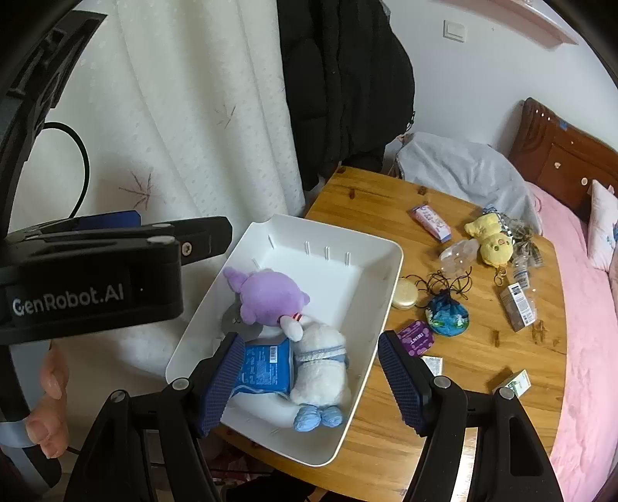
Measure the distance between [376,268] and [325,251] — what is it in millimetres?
90

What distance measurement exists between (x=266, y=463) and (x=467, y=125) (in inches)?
46.87

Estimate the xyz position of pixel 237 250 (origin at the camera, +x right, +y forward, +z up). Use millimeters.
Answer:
(-113, 348, 32)

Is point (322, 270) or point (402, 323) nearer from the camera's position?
point (402, 323)

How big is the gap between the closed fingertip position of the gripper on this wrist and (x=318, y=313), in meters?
0.233

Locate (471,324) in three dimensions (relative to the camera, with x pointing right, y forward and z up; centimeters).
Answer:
(26.3, 32.5, -8.8)

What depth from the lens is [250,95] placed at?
0.239 m

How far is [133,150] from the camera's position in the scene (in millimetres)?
162

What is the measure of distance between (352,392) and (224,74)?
41.2cm

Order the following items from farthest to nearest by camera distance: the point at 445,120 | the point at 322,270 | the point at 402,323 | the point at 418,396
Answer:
1. the point at 445,120
2. the point at 322,270
3. the point at 402,323
4. the point at 418,396

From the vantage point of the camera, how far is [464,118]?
0.668 metres

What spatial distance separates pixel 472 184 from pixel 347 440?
75.4cm

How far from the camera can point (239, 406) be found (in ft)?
0.962

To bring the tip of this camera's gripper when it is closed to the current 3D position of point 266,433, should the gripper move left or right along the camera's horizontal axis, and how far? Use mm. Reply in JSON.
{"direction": "left", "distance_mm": 59}

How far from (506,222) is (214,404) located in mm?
608

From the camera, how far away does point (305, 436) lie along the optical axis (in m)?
0.261

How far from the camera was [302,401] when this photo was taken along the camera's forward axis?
0.255 meters

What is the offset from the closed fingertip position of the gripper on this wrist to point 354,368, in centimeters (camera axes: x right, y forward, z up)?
(5.5, 16.8, -9.3)

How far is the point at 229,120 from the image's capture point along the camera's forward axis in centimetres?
24.9

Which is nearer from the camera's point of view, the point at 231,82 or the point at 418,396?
the point at 418,396

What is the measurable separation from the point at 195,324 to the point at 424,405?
0.298 meters

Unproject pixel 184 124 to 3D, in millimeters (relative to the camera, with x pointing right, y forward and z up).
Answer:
(-156, 221, 179)

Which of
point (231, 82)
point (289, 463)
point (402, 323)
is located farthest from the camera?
point (402, 323)

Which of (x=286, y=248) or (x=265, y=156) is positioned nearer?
(x=265, y=156)

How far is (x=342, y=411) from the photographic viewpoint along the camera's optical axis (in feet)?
0.773

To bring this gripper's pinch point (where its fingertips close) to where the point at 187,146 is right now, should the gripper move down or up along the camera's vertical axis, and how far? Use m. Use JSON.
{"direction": "up", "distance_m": 0.195}

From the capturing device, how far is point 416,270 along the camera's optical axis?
15.31 inches
